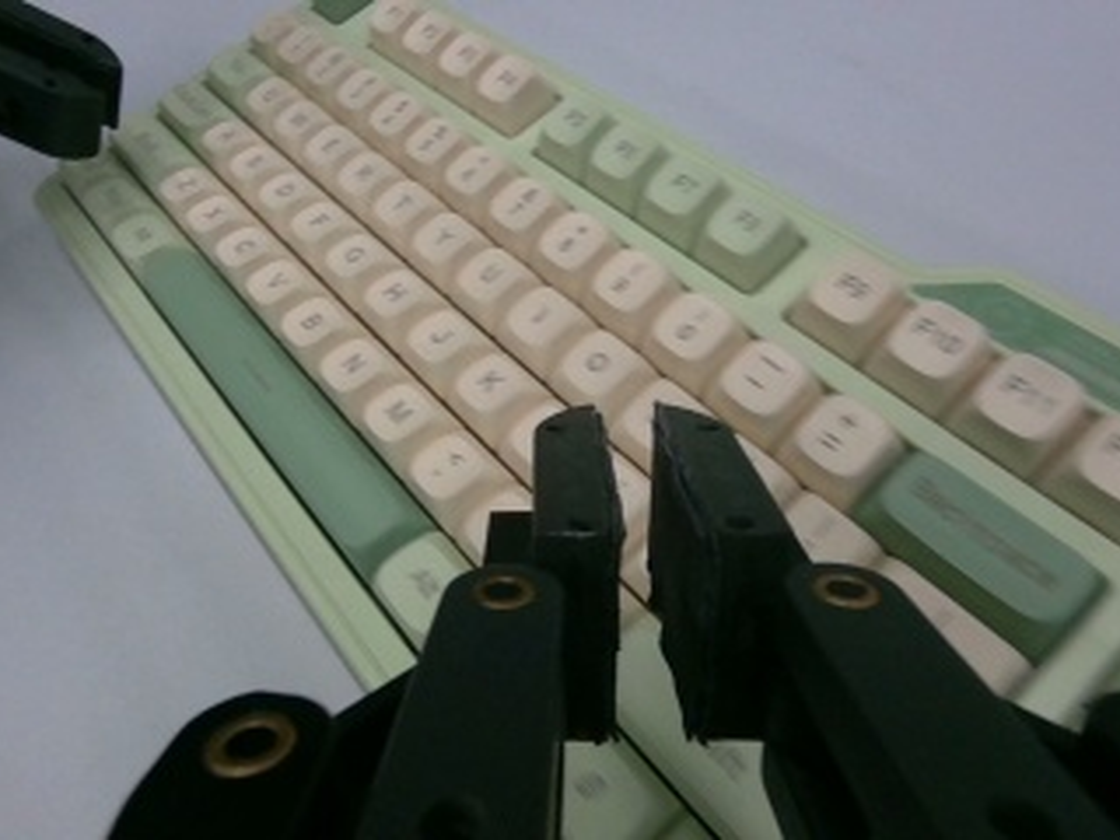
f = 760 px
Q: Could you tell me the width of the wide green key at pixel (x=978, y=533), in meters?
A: I'd estimate 0.018 m.
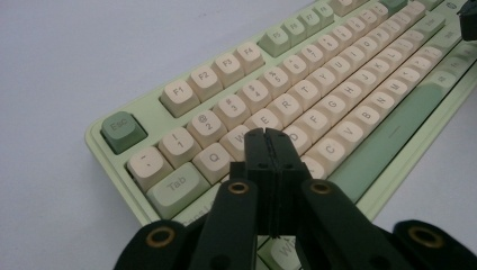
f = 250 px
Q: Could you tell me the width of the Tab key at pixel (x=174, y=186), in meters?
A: I'd estimate 0.017 m.
